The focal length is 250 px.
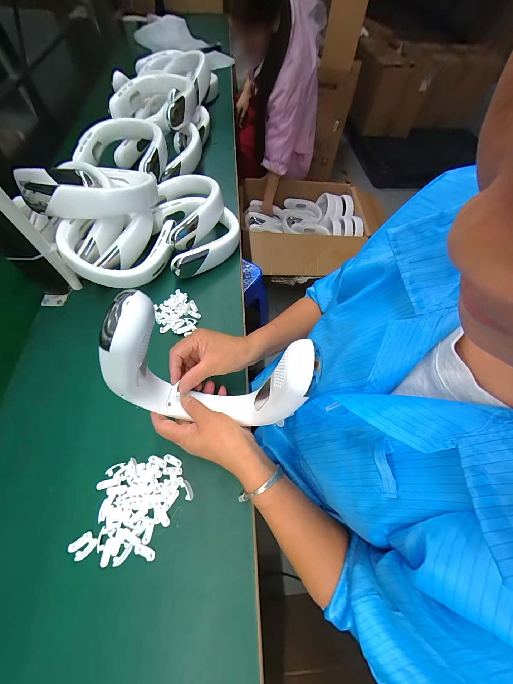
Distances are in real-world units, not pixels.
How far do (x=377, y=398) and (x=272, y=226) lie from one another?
139.3 cm

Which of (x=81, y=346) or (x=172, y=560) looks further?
(x=81, y=346)

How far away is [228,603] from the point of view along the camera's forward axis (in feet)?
1.013

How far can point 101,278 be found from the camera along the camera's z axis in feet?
1.509

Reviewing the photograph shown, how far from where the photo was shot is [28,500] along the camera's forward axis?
347mm

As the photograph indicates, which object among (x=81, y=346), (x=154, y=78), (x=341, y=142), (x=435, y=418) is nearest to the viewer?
(x=435, y=418)

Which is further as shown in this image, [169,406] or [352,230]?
[352,230]

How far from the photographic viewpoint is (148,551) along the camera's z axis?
323 millimetres

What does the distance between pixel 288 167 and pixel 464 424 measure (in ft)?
4.966

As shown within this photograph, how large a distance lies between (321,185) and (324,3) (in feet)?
4.804

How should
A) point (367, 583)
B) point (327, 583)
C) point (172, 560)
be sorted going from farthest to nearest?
point (172, 560) > point (327, 583) > point (367, 583)

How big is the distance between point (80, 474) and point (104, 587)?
0.458ft

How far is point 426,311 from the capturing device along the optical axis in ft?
0.657

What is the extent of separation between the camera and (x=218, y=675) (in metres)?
0.284

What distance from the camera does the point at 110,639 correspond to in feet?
0.952

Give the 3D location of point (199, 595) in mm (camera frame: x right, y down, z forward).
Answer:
(-70, 312, 311)

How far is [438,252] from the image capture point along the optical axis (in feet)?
0.627

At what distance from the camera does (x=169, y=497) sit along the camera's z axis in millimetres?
351

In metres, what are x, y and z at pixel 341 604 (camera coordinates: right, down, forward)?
(0.091, 0.282, 0.271)

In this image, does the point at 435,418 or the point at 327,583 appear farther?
the point at 327,583

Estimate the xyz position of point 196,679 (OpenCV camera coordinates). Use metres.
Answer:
(-0.067, 0.379, 0.283)

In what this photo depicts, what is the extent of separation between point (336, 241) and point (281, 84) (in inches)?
25.92

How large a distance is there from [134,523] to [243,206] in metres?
1.601
